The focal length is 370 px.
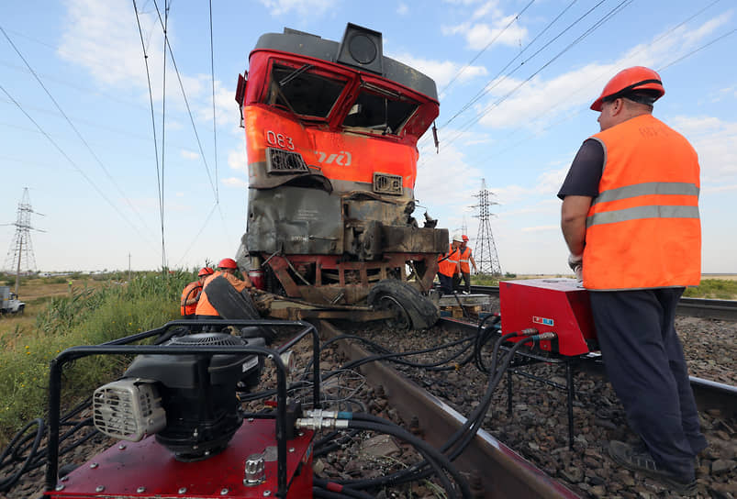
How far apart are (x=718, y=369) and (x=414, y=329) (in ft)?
9.98

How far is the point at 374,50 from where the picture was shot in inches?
214

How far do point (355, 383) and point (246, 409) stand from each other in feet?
2.93

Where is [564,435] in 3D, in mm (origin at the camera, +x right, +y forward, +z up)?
(1146, 2131, -1084)

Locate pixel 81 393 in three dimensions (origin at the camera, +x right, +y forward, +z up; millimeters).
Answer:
(-2579, 3279, -1290)

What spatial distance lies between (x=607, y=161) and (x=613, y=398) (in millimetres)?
1765

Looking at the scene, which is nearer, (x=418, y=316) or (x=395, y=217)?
(x=418, y=316)

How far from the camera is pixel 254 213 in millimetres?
5125

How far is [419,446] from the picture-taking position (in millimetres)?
1274

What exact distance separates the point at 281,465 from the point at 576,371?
2859 mm

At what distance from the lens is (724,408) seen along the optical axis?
2268mm

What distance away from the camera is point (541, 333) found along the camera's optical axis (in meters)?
2.07

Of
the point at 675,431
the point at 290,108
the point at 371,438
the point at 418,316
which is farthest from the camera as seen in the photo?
the point at 290,108

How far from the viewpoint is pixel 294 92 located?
5734mm

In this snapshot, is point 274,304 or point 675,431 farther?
point 274,304

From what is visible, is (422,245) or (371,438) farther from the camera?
(422,245)

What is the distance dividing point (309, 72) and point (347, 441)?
479 centimetres

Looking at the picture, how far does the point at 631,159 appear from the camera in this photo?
1.72m

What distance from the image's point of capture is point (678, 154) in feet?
5.71

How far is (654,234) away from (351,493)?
1.78 metres

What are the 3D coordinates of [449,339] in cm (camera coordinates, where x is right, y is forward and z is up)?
(99, 446, -110)

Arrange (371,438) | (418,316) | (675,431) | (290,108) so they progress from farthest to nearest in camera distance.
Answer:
(290,108), (418,316), (371,438), (675,431)

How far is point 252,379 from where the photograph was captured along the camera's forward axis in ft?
5.20
